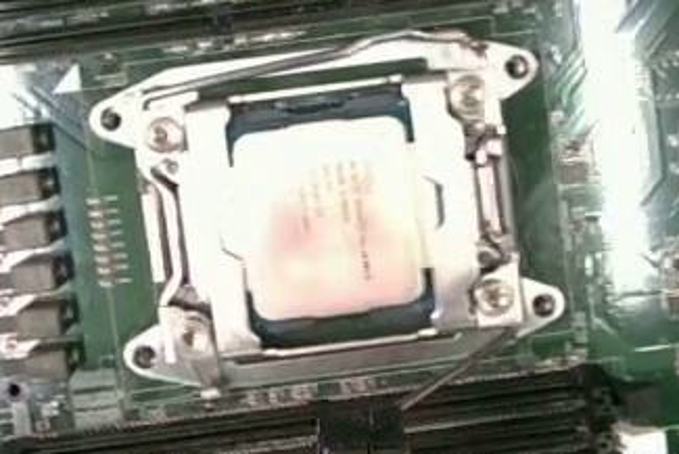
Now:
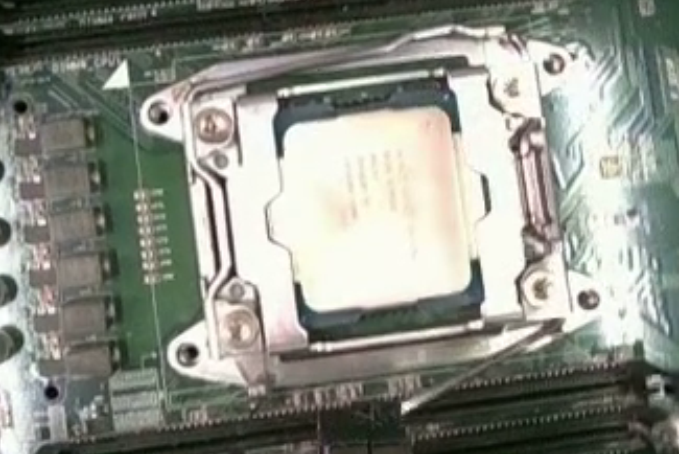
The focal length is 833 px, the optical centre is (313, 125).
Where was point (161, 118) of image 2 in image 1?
[114, 123]
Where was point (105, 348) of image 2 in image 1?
[62, 351]
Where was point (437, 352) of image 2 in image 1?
[390, 356]
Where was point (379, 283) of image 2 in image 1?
[330, 292]
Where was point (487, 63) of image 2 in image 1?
[446, 68]
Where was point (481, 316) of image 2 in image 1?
[433, 324]
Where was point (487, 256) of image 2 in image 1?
[440, 265]
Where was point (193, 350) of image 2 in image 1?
[149, 352]
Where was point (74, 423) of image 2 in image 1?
[37, 419]
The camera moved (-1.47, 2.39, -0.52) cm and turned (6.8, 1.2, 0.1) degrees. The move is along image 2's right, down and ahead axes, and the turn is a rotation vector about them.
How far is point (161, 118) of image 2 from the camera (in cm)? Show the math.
In image 1: (114, 123)
Lens distortion: small
Corrected for the turn = (114, 123) rotated by (-6.8, -1.2, -0.1) degrees = (94, 223)
Shift in y = 223 - 118 = 105 px
Pixels from centre = 223 - 125 = 98 px
Depth = (focal length * move down - pixels from centre * move ahead) / shift = (833 * 2.39 - 98 * (-0.52)) / 105 = (1990.87 - (-50.96)) / 105 = 2041.83 / 105 = 19.4 cm
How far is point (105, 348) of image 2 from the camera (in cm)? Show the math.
In image 1: (62, 351)
Lens distortion: small
Corrected for the turn = (62, 351) rotated by (-6.8, -1.2, -0.1) degrees = (33, 464)
Shift in y = 464 - 348 = 116 px
Pixels from centre = 464 - 125 = 339 px
Depth = (focal length * move down - pixels from centre * move ahead) / shift = (833 * 2.39 - 339 * (-0.52)) / 116 = (1990.87 - (-176.28)) / 116 = 2167.15 / 116 = 18.7 cm
